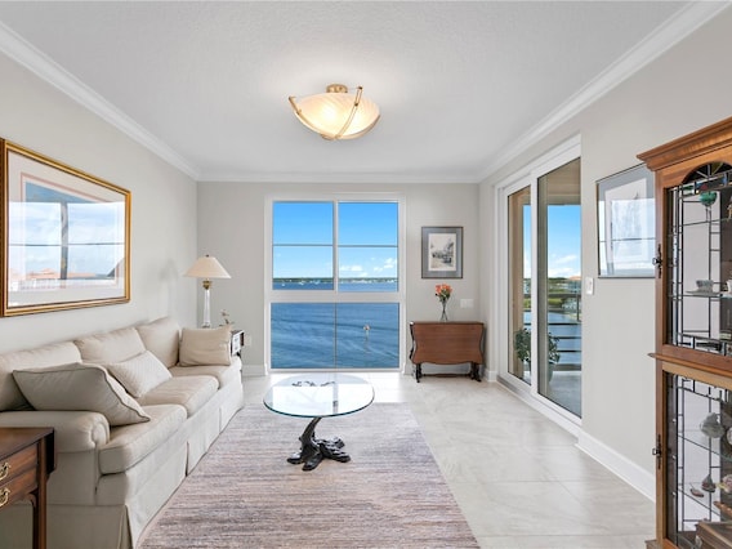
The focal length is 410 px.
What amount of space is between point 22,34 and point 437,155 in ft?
11.5

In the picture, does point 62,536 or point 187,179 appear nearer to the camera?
point 62,536

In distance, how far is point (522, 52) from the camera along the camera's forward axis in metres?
2.43

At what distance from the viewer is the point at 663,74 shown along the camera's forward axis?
233 centimetres

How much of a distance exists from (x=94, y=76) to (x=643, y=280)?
3722 millimetres

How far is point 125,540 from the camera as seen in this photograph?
6.43 ft

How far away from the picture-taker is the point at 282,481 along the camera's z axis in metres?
2.63

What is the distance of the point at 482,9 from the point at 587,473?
9.37 ft

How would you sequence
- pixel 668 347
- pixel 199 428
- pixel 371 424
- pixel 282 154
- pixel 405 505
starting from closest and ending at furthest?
pixel 668 347, pixel 405 505, pixel 199 428, pixel 371 424, pixel 282 154

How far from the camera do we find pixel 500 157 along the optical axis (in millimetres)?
4572

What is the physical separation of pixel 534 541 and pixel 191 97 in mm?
3519

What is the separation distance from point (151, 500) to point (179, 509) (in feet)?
0.64

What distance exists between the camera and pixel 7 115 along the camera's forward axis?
2.33 meters

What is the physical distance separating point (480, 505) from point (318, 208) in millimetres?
4083

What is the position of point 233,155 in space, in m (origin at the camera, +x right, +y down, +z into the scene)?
(-1.46, -1.31, 4.56)

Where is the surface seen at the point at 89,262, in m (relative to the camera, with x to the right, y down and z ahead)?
(-2.06, -0.09, 3.07)

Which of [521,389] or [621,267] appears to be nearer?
[621,267]

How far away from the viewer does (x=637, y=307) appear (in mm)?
2561

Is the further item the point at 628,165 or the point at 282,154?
the point at 282,154

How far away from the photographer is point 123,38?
2278 mm

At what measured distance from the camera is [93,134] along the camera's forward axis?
315 cm

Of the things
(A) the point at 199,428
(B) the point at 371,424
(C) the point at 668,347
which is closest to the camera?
(C) the point at 668,347

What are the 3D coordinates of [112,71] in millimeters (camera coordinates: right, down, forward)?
(-1632, -1309, 2663)
